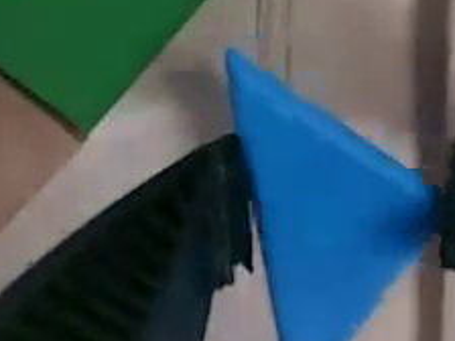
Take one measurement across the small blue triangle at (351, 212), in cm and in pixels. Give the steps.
True size ≈ 2.3 cm
Opposite edges: (260, 231), (435, 196)
Apparent size = √((435 - 260)² + (231 - 196)²) = 178 px
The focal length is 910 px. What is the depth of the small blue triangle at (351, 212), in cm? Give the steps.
Distance from the camera = focal length · true size / apparent size = 910 · 2.3 / 178 = 11.8 cm
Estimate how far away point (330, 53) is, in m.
0.133
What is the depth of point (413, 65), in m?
0.134
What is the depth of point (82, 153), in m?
0.140
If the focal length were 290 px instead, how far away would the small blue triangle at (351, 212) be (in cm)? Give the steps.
Distance from the camera = focal length · true size / apparent size = 290 · 2.3 / 178 = 3.7 cm
